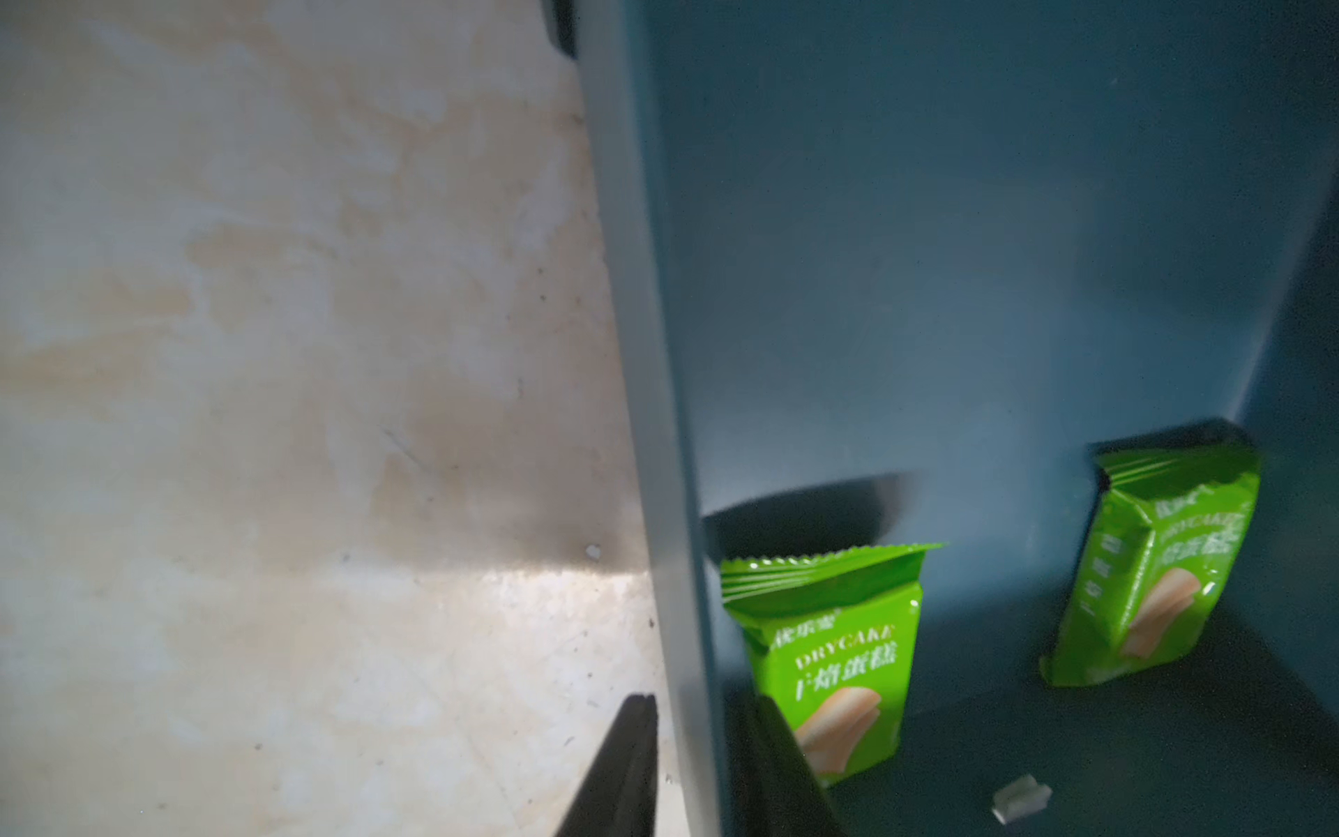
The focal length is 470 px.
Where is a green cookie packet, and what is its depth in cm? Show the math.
Location: (1178, 501)
Opposite edges: (1122, 675), (1185, 448)
Size in the image = √((1185 − 1122)² + (675 − 448)²) = 236 px
Physical size ≈ 6.6 cm
Depth = focal length × physical size / size in the image = 470 × 6.6 / 236 = 13.1 cm
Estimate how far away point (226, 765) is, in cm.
10.9
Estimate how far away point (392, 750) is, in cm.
11.9
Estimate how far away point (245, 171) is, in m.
0.075
